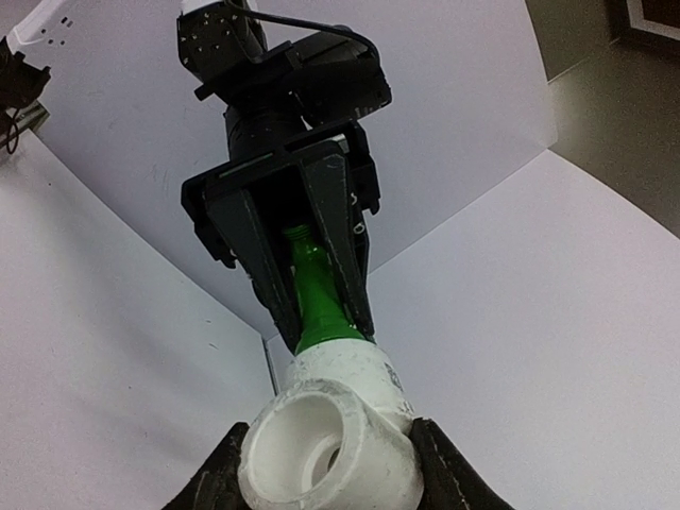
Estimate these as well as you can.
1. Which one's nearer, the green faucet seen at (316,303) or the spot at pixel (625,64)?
The green faucet seen at (316,303).
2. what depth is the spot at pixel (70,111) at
Around 0.493 meters.
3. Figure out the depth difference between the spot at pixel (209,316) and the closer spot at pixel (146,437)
Around 0.351 meters.
